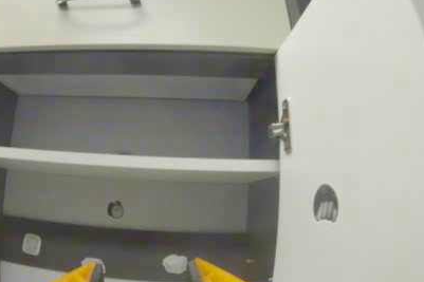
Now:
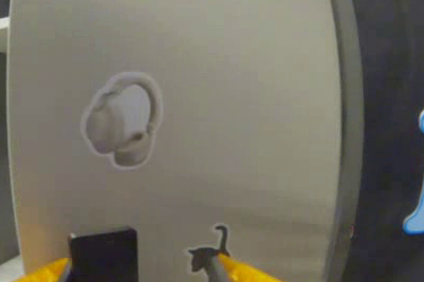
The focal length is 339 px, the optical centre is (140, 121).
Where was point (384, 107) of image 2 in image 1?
hidden
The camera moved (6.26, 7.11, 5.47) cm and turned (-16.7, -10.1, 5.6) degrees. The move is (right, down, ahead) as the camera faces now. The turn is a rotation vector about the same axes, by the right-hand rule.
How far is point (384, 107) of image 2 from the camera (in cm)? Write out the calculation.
Same point in image 1: hidden, so can't triangulate
Estimated depth: about 51.3 cm
